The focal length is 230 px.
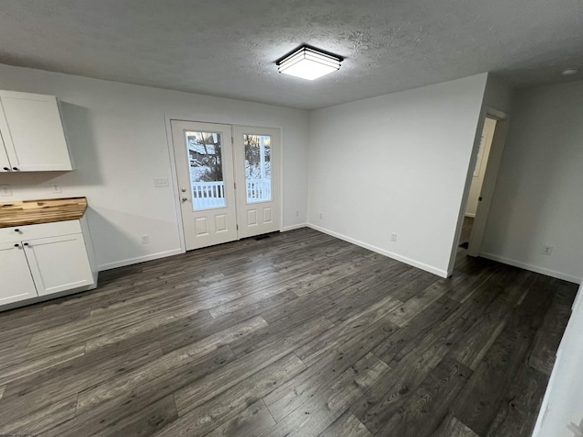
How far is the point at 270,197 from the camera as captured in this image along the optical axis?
4587 millimetres

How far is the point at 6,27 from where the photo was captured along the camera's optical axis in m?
1.58

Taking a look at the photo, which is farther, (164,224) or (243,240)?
(243,240)

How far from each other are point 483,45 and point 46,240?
4.38 m

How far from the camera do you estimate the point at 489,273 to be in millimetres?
3167

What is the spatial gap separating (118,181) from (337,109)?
3.63 m

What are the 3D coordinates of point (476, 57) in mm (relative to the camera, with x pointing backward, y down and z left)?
(-2029, -1442, -1658)

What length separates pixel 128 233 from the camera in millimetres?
3257

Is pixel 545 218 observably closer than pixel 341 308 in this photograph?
No

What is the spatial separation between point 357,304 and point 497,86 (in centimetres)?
295

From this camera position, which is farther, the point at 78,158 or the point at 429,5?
the point at 78,158

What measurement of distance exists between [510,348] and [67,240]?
438 cm

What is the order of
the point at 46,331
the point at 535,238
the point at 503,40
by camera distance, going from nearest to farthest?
the point at 503,40
the point at 46,331
the point at 535,238

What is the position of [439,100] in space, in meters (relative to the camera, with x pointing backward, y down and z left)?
(-2.81, -1.46, -1.83)

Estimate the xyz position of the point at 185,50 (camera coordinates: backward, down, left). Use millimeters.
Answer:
(-1938, -1444, 903)

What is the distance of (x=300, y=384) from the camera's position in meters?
1.63

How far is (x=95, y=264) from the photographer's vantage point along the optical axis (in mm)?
2965

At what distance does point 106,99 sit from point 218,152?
4.95ft

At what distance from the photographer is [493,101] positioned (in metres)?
2.64

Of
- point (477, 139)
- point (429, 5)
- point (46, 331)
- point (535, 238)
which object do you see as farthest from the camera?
point (535, 238)

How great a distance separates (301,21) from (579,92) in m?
3.46

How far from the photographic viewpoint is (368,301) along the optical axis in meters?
2.56

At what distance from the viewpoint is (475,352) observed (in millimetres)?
1898
